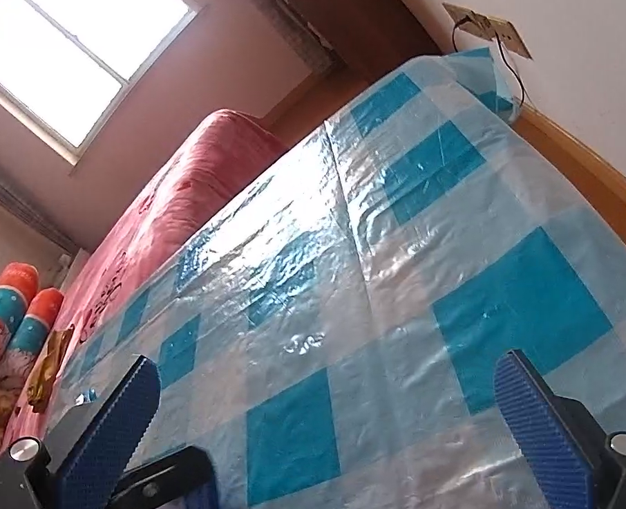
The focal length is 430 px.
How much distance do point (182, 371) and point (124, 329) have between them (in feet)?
0.619

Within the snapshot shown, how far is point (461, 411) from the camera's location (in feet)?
0.447

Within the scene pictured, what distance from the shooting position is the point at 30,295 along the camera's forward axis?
6.658 ft

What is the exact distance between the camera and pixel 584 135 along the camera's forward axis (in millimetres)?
723

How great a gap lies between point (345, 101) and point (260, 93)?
0.800 metres

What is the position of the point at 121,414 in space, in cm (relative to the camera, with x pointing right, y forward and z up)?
(-4.6, 9.0, -3.9)

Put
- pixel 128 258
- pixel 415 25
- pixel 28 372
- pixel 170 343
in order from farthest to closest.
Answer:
pixel 28 372
pixel 415 25
pixel 128 258
pixel 170 343

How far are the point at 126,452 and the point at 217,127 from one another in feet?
5.113

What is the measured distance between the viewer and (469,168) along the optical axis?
0.206 m

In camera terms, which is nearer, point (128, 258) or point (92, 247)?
point (128, 258)

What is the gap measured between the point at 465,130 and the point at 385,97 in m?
0.113

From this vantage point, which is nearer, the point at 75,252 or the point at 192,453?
the point at 192,453

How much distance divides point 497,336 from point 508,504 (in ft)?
0.203

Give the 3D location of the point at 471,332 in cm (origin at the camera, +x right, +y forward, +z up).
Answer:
(6.0, 15.3, -3.0)

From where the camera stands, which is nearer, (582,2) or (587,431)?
(587,431)

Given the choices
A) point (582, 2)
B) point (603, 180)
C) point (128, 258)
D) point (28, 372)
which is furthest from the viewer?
point (28, 372)

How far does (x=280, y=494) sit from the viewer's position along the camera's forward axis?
0.550 feet

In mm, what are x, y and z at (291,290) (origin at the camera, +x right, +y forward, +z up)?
(-13, 255, -21)

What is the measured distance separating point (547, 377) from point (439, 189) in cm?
12.0

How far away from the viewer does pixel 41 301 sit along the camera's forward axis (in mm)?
2036

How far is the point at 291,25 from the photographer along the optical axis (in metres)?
2.242

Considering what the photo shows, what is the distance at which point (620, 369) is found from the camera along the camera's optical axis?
10.2 centimetres

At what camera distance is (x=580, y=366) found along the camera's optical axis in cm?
11.3
